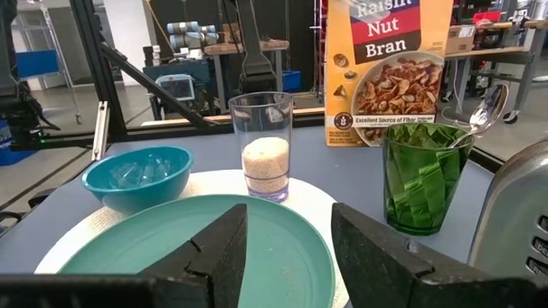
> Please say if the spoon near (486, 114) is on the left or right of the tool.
Right
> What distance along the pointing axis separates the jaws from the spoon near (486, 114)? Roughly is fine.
19 centimetres
